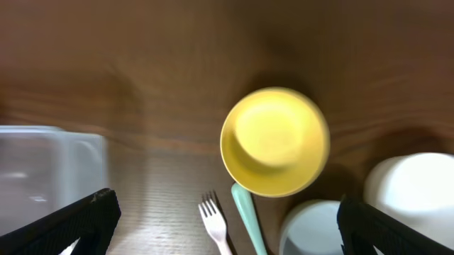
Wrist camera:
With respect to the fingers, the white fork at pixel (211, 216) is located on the left.
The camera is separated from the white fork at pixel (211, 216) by 292 millimeters.
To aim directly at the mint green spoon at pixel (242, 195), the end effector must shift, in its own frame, down.
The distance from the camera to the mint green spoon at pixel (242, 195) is 290 millimeters.
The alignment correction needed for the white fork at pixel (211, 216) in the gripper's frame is 18 millimeters to the left and 154 millimeters down.
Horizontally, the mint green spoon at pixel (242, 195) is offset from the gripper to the right.
